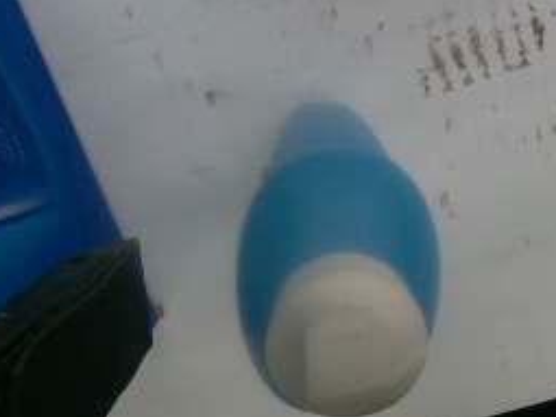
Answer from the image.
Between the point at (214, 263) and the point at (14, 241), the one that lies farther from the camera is the point at (214, 263).
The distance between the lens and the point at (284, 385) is 9 cm.
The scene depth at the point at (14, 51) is 24 cm.
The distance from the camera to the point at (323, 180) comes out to 11 cm.
